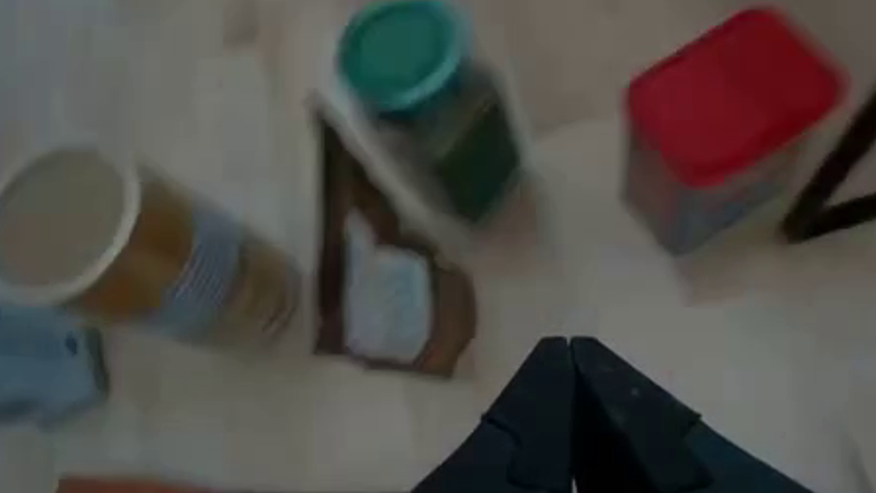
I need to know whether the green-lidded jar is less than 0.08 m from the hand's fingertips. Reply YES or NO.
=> NO
